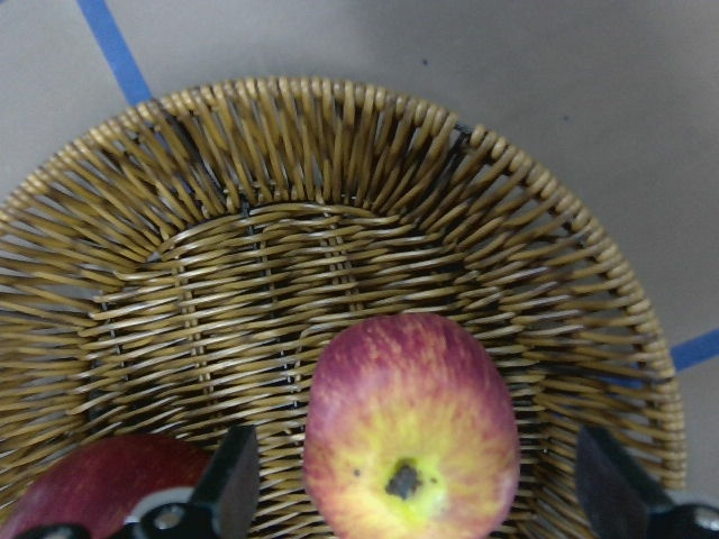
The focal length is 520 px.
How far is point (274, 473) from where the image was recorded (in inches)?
7.93

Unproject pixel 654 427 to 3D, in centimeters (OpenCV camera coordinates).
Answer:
(9.2, 4.9, 16.4)

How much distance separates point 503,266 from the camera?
18.1 centimetres

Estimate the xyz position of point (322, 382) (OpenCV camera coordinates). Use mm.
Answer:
(-11, 31, 145)

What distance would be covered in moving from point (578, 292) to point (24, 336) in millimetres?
191

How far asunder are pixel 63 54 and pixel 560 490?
0.24 meters

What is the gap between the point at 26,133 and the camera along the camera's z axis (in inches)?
7.69

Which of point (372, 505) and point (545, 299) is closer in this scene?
point (372, 505)

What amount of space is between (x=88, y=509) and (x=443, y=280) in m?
0.13

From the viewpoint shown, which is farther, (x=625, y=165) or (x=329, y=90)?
(x=625, y=165)

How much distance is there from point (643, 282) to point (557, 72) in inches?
3.28

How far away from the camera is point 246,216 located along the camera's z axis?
0.619ft

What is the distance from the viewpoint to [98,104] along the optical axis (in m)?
0.19

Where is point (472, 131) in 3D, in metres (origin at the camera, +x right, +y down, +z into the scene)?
(0.032, -0.040, 0.150)

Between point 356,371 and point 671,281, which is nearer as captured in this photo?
point 356,371

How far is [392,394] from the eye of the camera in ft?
0.44

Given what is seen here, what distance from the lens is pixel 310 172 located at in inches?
7.00

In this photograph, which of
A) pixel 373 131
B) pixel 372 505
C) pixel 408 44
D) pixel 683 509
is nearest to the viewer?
pixel 683 509

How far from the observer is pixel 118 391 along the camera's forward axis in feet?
0.66

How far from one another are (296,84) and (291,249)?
63 millimetres

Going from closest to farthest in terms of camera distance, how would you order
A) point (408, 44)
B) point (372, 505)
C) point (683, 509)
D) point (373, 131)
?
point (683, 509) < point (372, 505) < point (373, 131) < point (408, 44)

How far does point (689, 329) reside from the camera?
196 mm

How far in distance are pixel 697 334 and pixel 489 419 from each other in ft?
0.37
